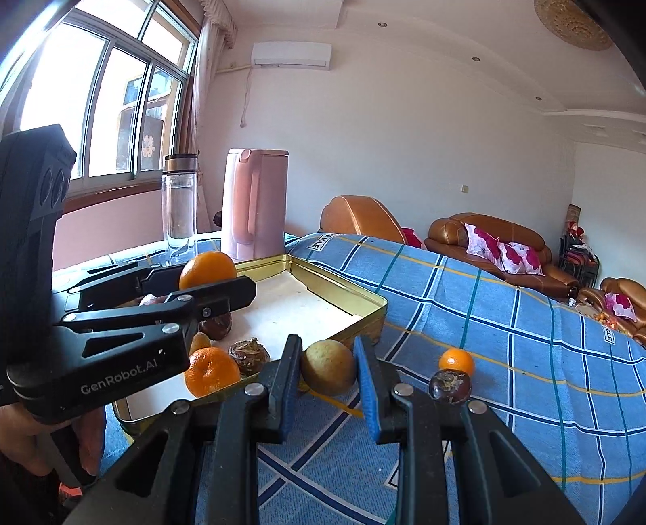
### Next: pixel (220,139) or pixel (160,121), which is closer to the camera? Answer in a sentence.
Pixel (160,121) is in front.

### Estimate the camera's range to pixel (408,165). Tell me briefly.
Estimated at 2.32 m.

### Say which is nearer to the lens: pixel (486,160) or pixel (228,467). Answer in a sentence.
Pixel (228,467) sits closer.

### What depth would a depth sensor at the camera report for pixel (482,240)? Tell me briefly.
2.04 m.

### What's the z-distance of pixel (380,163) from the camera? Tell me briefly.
Roughly 2.31 m.

